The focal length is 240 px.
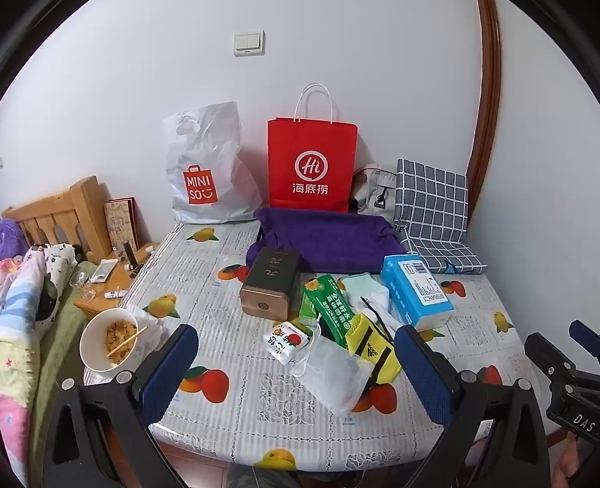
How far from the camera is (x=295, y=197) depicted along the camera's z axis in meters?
0.645

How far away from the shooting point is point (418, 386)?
0.242 feet

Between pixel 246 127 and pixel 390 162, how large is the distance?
0.467 m

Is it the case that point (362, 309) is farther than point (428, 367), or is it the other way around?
point (362, 309)

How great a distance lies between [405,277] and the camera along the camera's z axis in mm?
405

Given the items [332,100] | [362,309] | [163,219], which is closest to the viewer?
[362,309]

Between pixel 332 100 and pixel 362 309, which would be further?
pixel 332 100

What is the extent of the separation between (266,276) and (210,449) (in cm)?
28.4

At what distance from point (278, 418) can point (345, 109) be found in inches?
29.43

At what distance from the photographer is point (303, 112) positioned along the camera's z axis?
0.618 metres

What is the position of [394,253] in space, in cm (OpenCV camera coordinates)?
(22.4, 2.0, 52.2)

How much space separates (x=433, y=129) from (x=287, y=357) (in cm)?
78.6

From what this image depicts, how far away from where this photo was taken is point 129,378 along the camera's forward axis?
0.186 ft

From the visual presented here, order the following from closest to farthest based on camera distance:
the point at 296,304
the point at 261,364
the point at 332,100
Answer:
the point at 261,364 < the point at 296,304 < the point at 332,100

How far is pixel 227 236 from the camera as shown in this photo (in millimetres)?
576

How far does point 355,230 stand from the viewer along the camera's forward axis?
0.626 m

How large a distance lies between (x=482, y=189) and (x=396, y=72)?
51.0 centimetres

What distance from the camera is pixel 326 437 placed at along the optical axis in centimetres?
22.4

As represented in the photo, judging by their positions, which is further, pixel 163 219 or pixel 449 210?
pixel 163 219

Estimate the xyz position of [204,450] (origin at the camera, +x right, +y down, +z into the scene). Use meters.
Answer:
(-0.123, 0.260, 0.192)

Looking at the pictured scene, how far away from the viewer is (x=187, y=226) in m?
0.609

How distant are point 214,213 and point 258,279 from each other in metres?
0.297

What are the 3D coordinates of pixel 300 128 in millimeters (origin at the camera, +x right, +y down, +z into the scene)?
(3, -289, 539)
